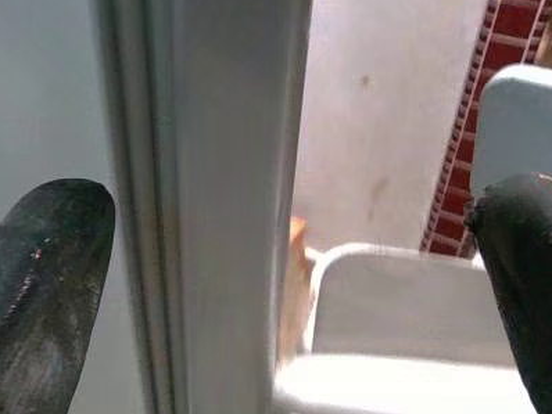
Prompt: in the picture how much farther away pixel <187, 355> is than pixel <533, 320>
Tell me briefly.
Response: The additional distance from the camera to pixel <187, 355>, beyond pixel <533, 320>, is 6.5 centimetres.

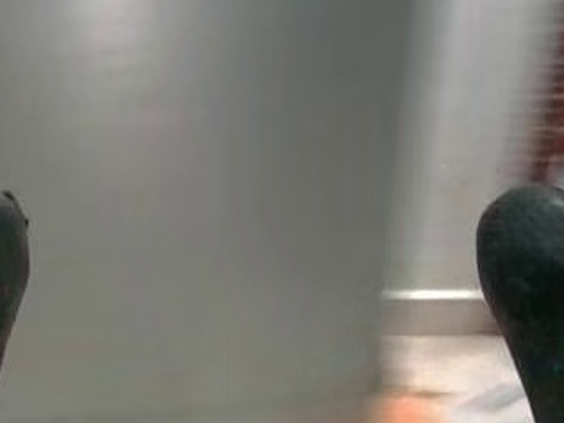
Prompt: in the picture how much farther away pixel <541, 36> is than pixel <348, 411>
Tell me briefly.
Response: The additional distance from the camera to pixel <541, 36>, beyond pixel <348, 411>, is 21.0 centimetres.

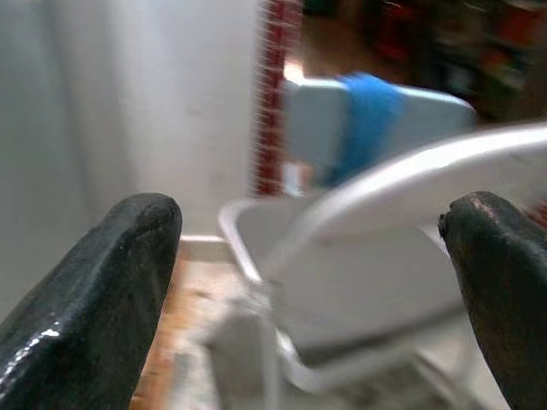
Prompt: in the picture how much farther away pixel <202, 301> is than pixel <195, 0>
Tell me briefly.
Response: The additional distance from the camera to pixel <202, 301>, beyond pixel <195, 0>, is 23.1 centimetres.

